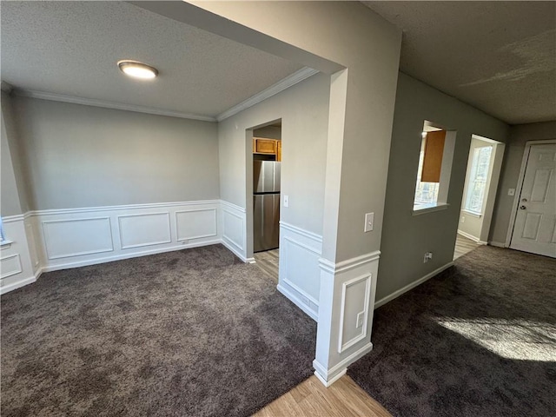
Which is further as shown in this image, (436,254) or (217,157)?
(217,157)

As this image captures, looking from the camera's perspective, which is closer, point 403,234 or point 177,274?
point 403,234

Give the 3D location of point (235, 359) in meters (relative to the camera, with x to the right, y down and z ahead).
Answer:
(-0.34, 1.21, 1.80)

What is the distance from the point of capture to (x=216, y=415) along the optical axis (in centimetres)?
138

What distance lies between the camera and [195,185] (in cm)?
417

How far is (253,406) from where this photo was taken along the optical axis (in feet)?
4.73

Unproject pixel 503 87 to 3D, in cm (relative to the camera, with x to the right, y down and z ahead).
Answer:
(240, -129, 238)

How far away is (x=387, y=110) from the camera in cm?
155

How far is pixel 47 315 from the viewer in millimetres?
2291

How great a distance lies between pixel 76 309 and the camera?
239 centimetres

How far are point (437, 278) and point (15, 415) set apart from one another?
4.27 meters

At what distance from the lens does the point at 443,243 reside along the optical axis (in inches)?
128

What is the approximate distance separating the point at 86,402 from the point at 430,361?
2.49 meters

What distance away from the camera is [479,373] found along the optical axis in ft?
5.56

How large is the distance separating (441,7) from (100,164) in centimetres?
420

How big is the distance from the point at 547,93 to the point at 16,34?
4.97 meters

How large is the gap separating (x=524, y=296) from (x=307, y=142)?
331 cm

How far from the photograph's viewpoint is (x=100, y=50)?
1.78 metres

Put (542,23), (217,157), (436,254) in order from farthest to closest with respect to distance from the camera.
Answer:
(217,157), (436,254), (542,23)

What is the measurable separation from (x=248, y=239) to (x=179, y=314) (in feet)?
4.87

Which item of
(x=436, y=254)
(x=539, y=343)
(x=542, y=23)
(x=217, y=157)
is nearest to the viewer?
(x=542, y=23)

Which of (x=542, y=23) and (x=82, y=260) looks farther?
(x=82, y=260)

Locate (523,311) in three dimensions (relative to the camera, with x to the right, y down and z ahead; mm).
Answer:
(2717, 1140, 2473)
